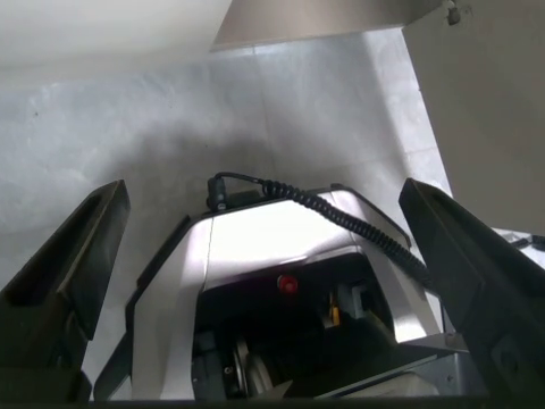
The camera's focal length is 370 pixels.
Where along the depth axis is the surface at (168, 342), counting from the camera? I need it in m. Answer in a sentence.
Measured from the camera, the surface at (168, 342) is 0.480m away.
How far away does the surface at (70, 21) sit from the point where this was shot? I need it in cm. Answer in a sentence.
Relative to the camera, the surface at (70, 21) sits at a depth of 33.4cm.
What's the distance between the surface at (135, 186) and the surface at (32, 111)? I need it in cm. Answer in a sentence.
In the real scene, the surface at (135, 186) and the surface at (32, 111) are separated by 20.9cm, point to point.
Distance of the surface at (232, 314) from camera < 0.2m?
no
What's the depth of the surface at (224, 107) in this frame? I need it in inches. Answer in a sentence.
Looking through the camera, the surface at (224, 107) is about 27.1in away.
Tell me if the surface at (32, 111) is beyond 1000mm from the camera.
no
